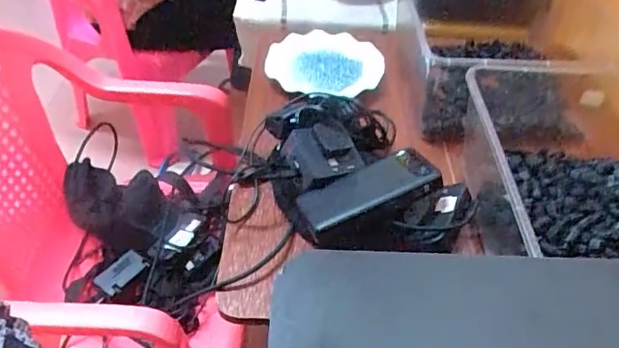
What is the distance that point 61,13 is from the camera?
1.326 metres

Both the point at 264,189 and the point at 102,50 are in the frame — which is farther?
the point at 102,50

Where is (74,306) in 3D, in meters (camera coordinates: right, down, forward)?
(-0.262, 0.149, 0.570)

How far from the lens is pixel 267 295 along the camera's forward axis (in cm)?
55.1

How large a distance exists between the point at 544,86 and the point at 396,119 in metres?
0.221

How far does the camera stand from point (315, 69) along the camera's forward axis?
83.0 cm

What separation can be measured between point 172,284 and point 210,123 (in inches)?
12.81

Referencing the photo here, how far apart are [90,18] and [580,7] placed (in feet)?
3.634

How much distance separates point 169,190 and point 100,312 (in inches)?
13.98

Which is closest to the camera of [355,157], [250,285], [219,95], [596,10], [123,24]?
[250,285]

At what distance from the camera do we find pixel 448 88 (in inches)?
30.03

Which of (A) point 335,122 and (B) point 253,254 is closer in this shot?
(B) point 253,254

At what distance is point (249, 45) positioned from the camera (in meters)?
1.059

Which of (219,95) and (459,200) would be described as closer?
(459,200)

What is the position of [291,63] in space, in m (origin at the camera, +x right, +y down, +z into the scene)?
(-0.030, -0.188, 0.867)

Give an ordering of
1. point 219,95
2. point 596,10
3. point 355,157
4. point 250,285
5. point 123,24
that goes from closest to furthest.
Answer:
point 250,285 < point 355,157 < point 219,95 < point 596,10 < point 123,24

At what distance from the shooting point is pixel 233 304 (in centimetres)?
53.7

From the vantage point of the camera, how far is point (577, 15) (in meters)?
0.978

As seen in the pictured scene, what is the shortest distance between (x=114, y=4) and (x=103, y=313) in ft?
2.853

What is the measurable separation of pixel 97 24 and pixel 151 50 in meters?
0.154

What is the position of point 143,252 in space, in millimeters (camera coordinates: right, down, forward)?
(-257, 121, 789)

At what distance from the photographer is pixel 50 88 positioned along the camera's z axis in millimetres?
1137

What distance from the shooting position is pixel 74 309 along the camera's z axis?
1.857 ft
